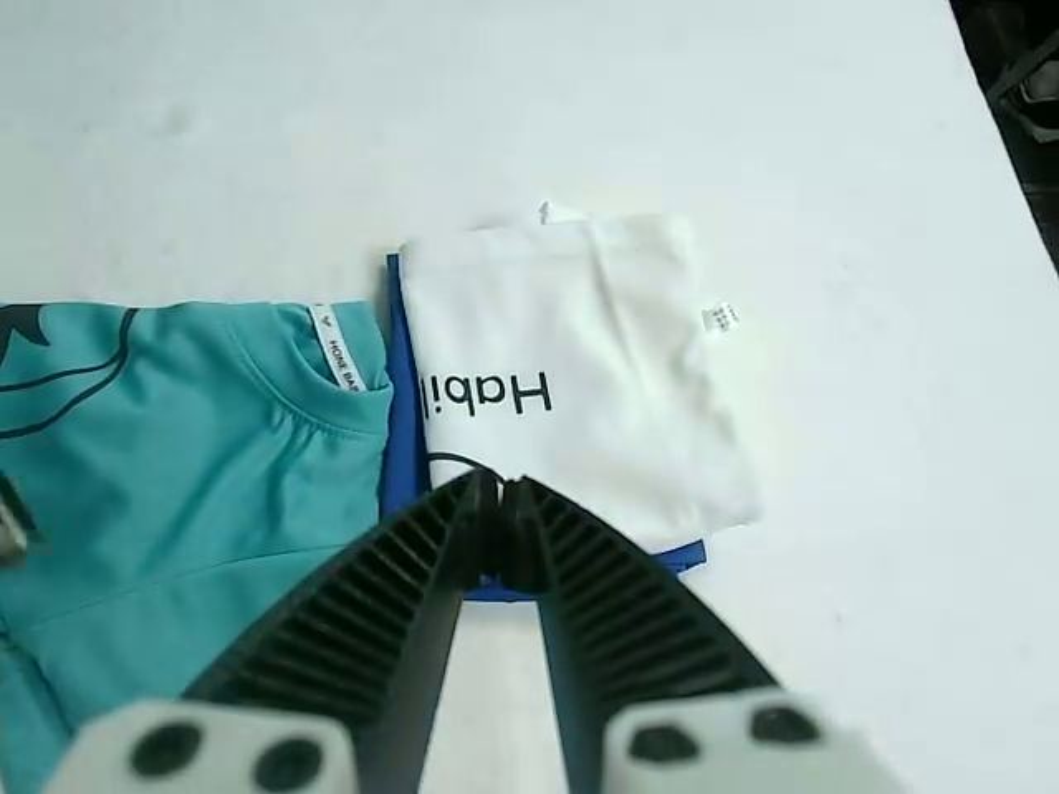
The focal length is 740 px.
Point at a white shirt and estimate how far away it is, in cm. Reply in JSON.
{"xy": [563, 381], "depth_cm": 34.0}
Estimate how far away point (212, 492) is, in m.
0.297
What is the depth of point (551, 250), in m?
0.355
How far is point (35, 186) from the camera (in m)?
0.354
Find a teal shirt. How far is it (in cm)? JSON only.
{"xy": [167, 480], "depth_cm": 29.4}
